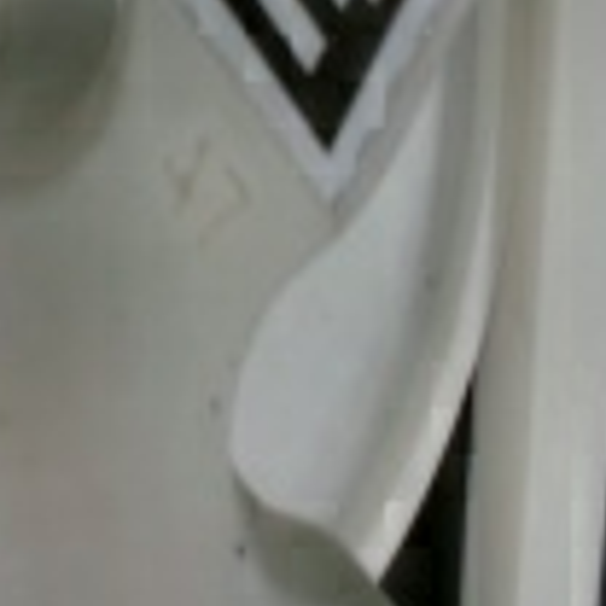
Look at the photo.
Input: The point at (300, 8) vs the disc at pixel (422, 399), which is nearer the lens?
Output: The point at (300, 8).
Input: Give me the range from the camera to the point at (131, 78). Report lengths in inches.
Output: 3.5 inches.
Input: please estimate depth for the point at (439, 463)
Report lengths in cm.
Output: 24.5 centimeters.
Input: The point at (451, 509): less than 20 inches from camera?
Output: Yep.
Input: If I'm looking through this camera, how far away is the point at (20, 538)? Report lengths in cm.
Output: 9.6 centimeters.
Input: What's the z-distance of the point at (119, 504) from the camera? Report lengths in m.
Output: 0.098 meters.
